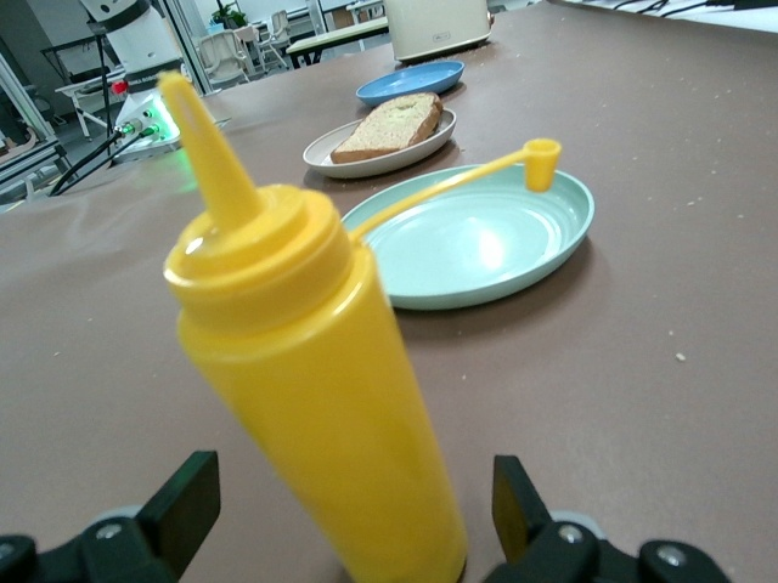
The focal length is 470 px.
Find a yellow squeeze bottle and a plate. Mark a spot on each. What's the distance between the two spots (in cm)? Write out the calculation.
Yellow squeeze bottle: pixel (287, 324), depth ≈ 8.9 cm
Plate: pixel (477, 243), depth ≈ 35.8 cm
Difference in the image plane ≈ 9.5 cm
Depth difference = 35.8 − 8.9 = 26.9 cm
Distance = √(difference in the image plane² + depth difference²) = √(9.5² + 26.9²) = 28.5 cm
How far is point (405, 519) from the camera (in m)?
0.13
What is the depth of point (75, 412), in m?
0.32
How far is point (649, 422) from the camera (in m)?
0.21
